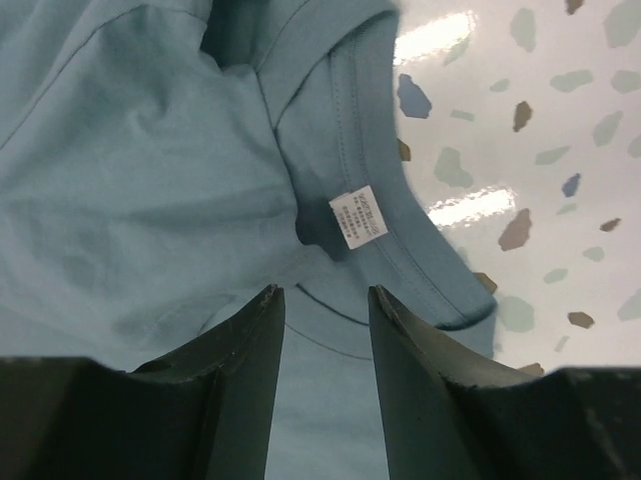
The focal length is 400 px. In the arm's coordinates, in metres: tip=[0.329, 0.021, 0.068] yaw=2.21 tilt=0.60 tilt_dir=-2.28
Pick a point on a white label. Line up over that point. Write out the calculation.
White label: pixel (357, 212)
Where the gripper would land: (342, 249)
Offset right in the image ~ 0.008 m
Offset up in the image ~ 0.022 m
Image right, in the arm's axes = (cos(yaw), sin(yaw)) = (cos(2.21), sin(2.21)) = (-0.597, 0.803)
Image up, in the arm's axes = (-sin(yaw), cos(yaw)) = (-0.803, -0.597)
Move = offset right * image right + offset up * image up = 0.008 * (-0.597, 0.803) + 0.022 * (-0.803, -0.597) = (-0.022, -0.007) m
New position = tip + move = (0.329, 0.021) + (-0.022, -0.007) = (0.307, 0.014) m
Distance to move = sqrt((-0.022)**2 + (-0.007)**2) = 0.023 m
Lined up before the move (within 0.02 m)? 0.023 >= 0.02, so no
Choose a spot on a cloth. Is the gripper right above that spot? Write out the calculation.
Cloth: pixel (174, 169)
Where the gripper would land: (342, 249)
Offset right in the image ~ -0.087 m
Offset up in the image ~ 0.040 m
Image right, in the arm's axes = (cos(yaw), sin(yaw)) = (cos(2.21), sin(2.21)) = (-0.597, 0.803)
Image up, in the arm's axes = (-sin(yaw), cos(yaw)) = (-0.803, -0.597)
Move = offset right * image right + offset up * image up = -0.087 * (-0.597, 0.803) + 0.040 * (-0.803, -0.597) = (0.020, -0.094) m
New position = tip + move = (0.329, 0.021) + (0.020, -0.094) = (0.349, -0.073) m
Distance to move = sqrt(0.020**2 + (-0.094)**2) = 0.096 m
Lined up (within 0.02 m)? 0.096 >= 0.02, so no
